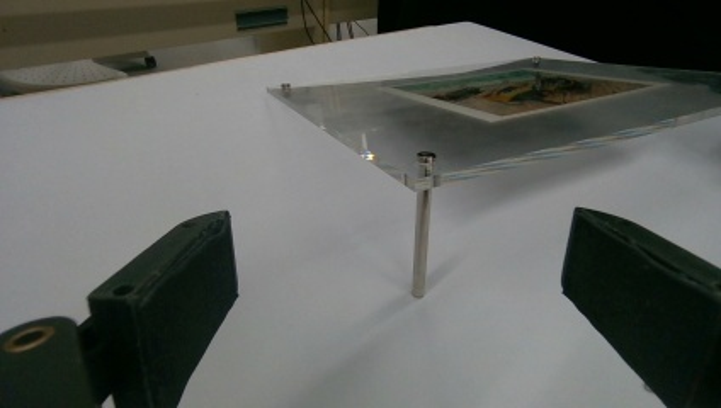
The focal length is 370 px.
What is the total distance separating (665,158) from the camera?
0.973ft

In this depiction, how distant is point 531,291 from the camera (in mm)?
183

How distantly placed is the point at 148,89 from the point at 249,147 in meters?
0.141

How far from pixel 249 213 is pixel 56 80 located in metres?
1.750

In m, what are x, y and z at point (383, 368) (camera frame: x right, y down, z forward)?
(0.009, 0.066, 0.149)

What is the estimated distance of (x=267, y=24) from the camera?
141.2 centimetres

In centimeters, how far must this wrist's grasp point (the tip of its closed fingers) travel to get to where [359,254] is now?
8.4

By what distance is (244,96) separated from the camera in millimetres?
330

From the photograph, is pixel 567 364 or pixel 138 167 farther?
pixel 138 167

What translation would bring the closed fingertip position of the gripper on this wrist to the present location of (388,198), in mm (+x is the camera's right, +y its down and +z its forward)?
(8, -11, 118)

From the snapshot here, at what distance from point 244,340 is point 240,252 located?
1.98 inches

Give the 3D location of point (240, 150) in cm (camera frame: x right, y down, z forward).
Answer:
(-8.6, -3.8, 26.2)

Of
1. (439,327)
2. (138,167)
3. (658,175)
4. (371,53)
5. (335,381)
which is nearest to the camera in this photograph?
(335,381)

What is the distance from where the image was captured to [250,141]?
10.73 inches

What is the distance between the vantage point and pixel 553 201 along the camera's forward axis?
0.242 m

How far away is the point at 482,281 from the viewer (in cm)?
18.6

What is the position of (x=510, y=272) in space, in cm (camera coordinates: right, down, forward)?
(7.8, 3.6, 19.2)

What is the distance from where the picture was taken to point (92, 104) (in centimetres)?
30.2

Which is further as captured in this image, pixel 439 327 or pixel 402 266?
pixel 402 266

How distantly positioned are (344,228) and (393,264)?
0.119ft

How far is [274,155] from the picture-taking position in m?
0.260

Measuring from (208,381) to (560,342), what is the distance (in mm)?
148

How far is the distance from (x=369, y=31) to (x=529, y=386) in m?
1.880

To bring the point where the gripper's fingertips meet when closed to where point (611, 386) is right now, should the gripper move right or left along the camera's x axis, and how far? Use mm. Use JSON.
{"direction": "right", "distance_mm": 92}

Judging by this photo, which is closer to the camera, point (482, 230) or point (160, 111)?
point (482, 230)

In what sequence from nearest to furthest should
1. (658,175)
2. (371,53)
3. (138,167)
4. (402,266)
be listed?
(402,266)
(138,167)
(658,175)
(371,53)

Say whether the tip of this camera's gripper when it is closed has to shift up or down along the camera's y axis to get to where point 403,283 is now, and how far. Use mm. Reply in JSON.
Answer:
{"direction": "down", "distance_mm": 31}
